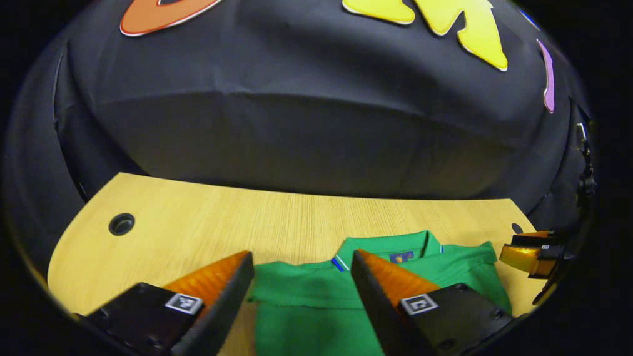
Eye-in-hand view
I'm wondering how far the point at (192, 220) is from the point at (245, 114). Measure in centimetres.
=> 18.8 centimeters.
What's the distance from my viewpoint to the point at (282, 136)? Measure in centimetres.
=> 28.3 centimeters.
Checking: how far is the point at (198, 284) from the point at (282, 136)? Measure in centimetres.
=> 24.3 centimeters.
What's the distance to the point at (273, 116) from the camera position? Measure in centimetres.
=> 26.4 centimeters.
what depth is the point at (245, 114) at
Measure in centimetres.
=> 25.9 centimeters.
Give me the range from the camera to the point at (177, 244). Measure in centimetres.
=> 19.7 centimeters.
